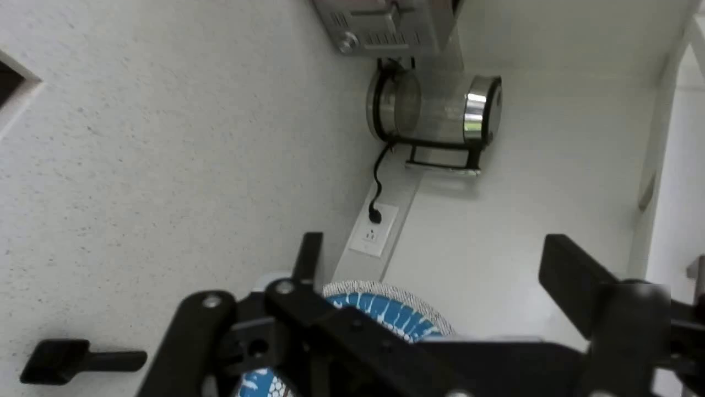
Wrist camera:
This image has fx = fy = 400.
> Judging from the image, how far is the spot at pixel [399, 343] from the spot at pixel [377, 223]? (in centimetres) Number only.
79.7
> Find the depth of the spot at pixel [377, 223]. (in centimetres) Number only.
88.2
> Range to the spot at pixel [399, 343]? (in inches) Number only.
3.4
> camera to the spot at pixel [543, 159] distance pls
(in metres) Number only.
0.868
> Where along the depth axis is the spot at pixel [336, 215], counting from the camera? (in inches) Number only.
32.5
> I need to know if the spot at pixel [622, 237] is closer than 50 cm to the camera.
Nope.
